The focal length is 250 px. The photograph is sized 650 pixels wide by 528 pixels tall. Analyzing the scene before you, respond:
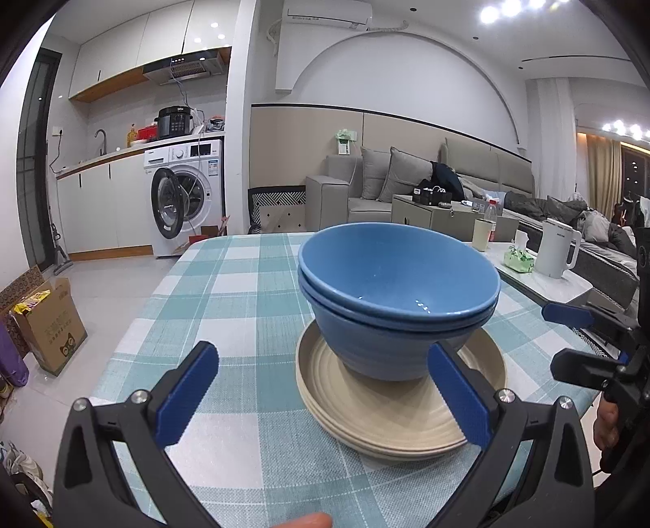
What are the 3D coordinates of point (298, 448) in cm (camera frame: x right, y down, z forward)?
(-1.9, 13.9, 15.7)

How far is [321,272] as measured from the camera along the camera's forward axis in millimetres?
217

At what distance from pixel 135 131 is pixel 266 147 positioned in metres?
1.354

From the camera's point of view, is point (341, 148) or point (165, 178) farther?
point (341, 148)

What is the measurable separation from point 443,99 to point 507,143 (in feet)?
3.930

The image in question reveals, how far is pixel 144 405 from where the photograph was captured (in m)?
0.055

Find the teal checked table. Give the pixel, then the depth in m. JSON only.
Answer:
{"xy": [228, 293], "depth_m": 0.377}

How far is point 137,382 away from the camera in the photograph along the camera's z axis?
18.6cm

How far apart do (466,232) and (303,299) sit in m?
1.067

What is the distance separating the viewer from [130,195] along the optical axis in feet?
4.815

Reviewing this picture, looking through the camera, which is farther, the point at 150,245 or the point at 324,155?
the point at 324,155

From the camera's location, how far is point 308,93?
6.170 ft

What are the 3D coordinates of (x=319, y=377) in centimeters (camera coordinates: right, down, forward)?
(-0.3, 9.4, 20.6)

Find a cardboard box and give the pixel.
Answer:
(49, 325)

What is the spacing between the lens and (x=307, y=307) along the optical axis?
13.83 inches

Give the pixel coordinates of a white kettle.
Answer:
(557, 254)

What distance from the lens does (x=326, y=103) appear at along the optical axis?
1946 mm

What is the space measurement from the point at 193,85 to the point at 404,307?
260.2cm

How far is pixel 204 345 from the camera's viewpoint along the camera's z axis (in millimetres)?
100
